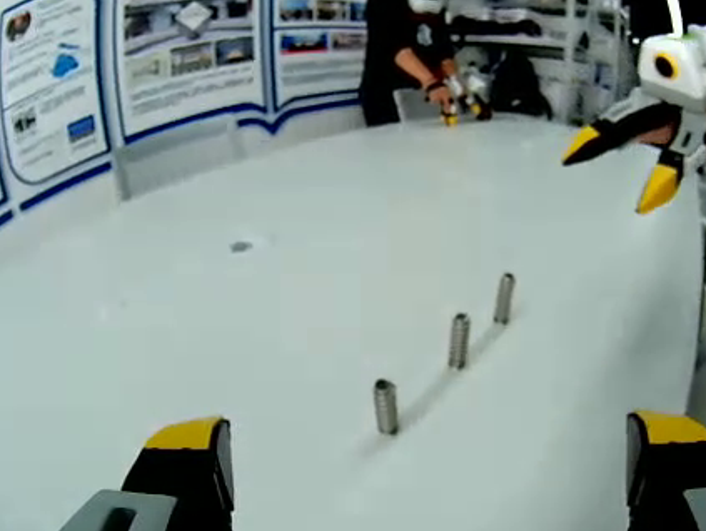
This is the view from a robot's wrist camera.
Prompt: Estimate the distance that separates the spot at pixel <306, 313> and the spot at pixel <234, 271>. Give it in inches. Leave out the unit.
Response: 6.0

Prompt: Not the pixel distance, the real one: how far is the spot at pixel <301, 476> from the spot at pixel <292, 186>? Give it in inches. Leave out the unit.
Response: 25.4

Prompt: Where along the depth axis is the spot at pixel <234, 271>, counting from the camera? Give it in inches. Leave out the unit.
Response: 19.1

